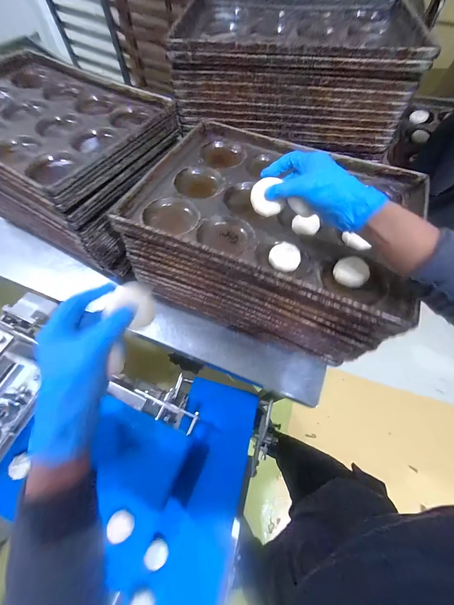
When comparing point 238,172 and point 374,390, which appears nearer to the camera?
point 238,172

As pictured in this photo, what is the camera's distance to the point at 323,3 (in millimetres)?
631

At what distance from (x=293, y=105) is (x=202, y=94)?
210mm

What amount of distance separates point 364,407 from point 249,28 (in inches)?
63.30

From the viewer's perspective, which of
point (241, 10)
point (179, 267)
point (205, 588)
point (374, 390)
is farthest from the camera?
point (374, 390)

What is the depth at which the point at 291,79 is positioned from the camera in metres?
0.525

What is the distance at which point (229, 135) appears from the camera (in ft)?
1.988

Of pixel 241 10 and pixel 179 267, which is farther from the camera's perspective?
pixel 241 10

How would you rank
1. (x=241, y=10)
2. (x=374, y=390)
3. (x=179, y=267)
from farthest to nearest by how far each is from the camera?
1. (x=374, y=390)
2. (x=241, y=10)
3. (x=179, y=267)

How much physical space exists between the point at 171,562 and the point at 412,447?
1228 millimetres

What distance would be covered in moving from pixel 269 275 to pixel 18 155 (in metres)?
0.583

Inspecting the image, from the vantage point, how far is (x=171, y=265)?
19.96 inches

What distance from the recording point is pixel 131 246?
0.506 m

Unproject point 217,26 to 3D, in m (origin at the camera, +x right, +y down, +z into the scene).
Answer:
(-0.024, -0.670, 0.600)

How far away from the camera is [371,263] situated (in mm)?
410

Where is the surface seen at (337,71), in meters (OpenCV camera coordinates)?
(0.223, -0.467, 0.498)

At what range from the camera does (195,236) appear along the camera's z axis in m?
0.460

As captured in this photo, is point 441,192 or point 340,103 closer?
point 340,103

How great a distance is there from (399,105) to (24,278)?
116.9 centimetres

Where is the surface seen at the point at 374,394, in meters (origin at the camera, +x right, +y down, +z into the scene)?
(0.788, 0.490, 1.317)

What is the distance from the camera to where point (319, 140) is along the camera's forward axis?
61.7 cm

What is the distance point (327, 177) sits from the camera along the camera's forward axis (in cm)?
30.1

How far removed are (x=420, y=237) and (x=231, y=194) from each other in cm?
34.6
